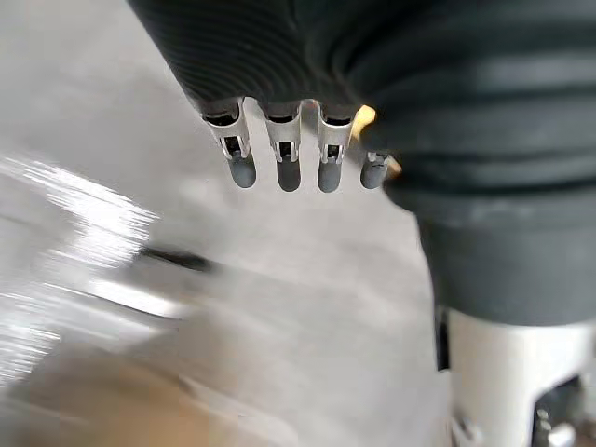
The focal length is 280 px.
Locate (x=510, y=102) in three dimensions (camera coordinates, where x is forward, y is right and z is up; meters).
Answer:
(0.043, 0.031, 0.020)

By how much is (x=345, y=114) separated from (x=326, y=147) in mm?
32

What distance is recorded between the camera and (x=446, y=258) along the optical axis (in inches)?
2.31

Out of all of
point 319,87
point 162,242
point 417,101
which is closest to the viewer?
point 417,101

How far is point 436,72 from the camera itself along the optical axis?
46 millimetres

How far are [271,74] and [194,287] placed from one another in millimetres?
518

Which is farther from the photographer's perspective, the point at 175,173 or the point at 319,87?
the point at 175,173

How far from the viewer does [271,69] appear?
0.07m

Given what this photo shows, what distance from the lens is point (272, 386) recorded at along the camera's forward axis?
564mm

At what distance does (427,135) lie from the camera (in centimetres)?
5.1

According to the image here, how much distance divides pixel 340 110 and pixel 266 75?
4.9 cm

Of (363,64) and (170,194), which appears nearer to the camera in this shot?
(363,64)

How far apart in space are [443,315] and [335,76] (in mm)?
61

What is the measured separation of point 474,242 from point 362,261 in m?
0.58

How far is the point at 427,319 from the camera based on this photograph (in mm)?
675

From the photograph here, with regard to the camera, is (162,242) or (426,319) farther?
(426,319)

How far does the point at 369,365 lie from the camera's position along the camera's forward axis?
2.062ft

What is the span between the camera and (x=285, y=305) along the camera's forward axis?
1.885 ft

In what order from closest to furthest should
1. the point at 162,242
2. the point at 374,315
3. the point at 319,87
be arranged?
the point at 319,87 < the point at 162,242 < the point at 374,315

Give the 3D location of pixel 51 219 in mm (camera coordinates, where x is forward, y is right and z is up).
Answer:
(473, -430, 22)

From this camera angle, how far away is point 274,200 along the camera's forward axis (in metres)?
0.57

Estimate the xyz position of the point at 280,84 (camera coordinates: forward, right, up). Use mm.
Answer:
(77, -7, 40)

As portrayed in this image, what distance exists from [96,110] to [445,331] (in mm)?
641
